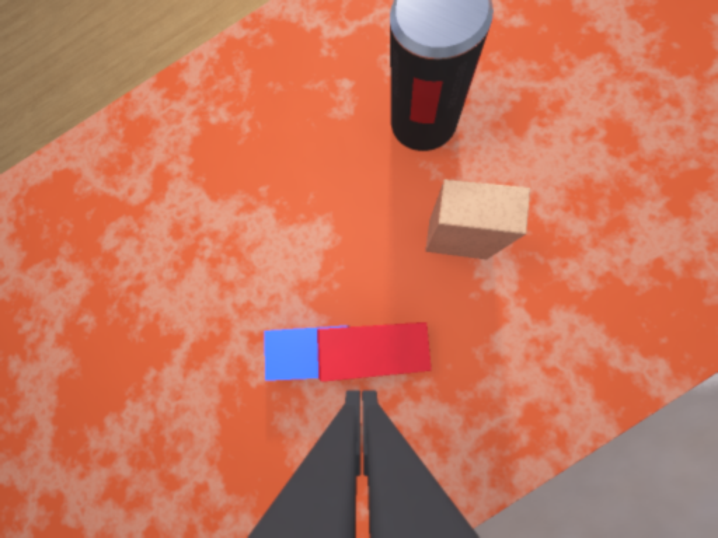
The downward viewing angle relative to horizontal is 79°.
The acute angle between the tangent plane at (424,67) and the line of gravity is 0°.
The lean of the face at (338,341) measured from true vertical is 72°.
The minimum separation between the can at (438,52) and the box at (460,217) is 2.7 in.
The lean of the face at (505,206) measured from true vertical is 90°.
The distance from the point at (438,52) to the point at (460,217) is 4.1 in.
